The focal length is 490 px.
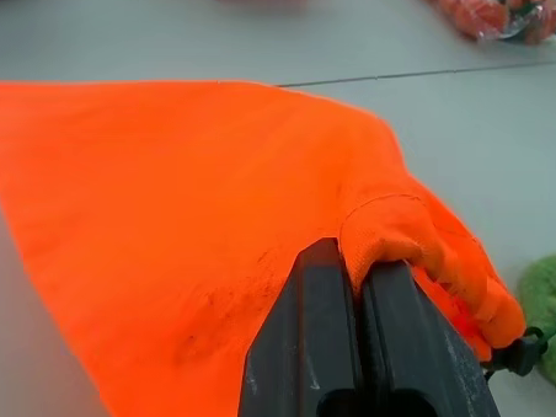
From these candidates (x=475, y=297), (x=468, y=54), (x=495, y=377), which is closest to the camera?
(x=475, y=297)

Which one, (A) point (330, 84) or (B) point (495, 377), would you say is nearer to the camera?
(B) point (495, 377)

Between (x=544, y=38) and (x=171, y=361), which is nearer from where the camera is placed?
(x=171, y=361)

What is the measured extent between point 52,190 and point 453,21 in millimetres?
398

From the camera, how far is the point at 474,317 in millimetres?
102

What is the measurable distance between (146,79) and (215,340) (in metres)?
0.19

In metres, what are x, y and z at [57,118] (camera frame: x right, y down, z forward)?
(-0.089, -0.036, 0.200)

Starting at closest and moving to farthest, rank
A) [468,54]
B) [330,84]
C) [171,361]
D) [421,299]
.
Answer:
1. [421,299]
2. [171,361]
3. [330,84]
4. [468,54]

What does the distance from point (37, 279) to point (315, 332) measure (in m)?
0.12

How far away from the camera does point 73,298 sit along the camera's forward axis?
0.15m

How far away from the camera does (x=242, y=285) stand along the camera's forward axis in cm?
12.9

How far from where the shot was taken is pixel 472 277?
9.8 cm

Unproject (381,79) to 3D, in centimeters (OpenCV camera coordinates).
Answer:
(7.5, -9.3, 34.6)

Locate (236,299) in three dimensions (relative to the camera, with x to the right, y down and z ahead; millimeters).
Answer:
(-11, 24, 127)

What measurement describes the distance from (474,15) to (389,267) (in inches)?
16.23

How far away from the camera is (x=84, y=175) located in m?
0.18

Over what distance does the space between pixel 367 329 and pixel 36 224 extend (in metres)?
0.14

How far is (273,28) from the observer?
357mm

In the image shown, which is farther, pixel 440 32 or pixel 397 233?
pixel 440 32

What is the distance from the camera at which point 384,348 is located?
0.06 m

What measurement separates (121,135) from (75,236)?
5.4 cm

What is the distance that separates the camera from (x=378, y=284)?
7.3 centimetres

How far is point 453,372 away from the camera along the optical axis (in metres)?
0.06
